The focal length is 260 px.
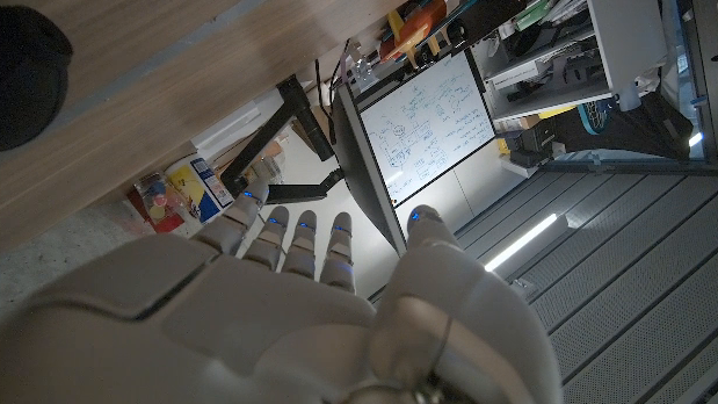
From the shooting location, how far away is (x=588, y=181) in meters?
2.296

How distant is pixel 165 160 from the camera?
60.1 cm

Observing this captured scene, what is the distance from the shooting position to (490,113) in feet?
8.000

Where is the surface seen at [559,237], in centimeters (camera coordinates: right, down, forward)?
(148.5, 24.6, 196.7)

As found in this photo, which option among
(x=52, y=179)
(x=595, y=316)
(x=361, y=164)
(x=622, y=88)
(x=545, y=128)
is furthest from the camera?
(x=545, y=128)

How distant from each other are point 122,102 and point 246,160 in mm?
340

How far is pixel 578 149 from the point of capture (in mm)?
2352

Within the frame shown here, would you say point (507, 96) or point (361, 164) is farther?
point (507, 96)

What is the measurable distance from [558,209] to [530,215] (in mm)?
196

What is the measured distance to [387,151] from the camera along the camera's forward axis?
2.108 m

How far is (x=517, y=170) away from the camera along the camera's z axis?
2583 millimetres

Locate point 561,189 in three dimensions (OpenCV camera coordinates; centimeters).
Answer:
(182.0, -9.7, 239.7)

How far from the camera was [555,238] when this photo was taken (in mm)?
1978

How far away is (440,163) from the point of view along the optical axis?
2272 millimetres

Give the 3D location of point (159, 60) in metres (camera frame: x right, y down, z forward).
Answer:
(-0.173, -0.113, 0.219)

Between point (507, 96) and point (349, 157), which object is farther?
point (507, 96)

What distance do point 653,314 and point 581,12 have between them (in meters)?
1.636

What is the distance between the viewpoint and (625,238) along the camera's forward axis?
1.675 meters

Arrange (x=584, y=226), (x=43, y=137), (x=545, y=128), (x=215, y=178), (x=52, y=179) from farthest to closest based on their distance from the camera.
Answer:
(x=545, y=128) > (x=584, y=226) > (x=215, y=178) > (x=52, y=179) > (x=43, y=137)

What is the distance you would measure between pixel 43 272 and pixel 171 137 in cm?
32.7

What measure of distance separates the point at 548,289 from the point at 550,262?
0.233 meters

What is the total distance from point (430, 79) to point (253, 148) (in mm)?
1980

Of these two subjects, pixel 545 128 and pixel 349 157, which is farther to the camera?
pixel 545 128
